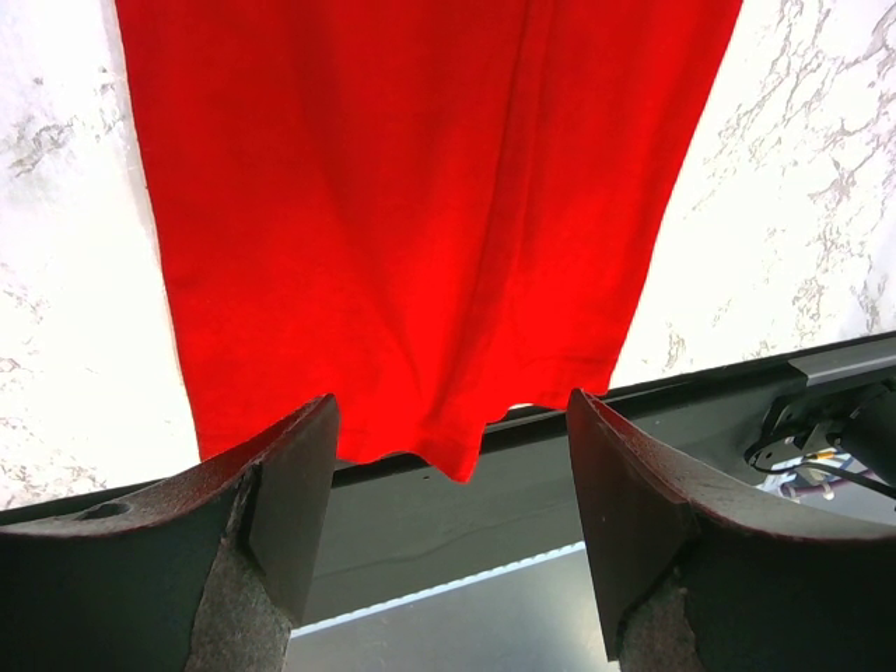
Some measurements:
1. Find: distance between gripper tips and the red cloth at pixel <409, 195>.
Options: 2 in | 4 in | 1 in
4 in
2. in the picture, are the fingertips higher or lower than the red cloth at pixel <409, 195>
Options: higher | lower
lower
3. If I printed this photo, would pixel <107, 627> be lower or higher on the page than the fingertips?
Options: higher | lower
lower
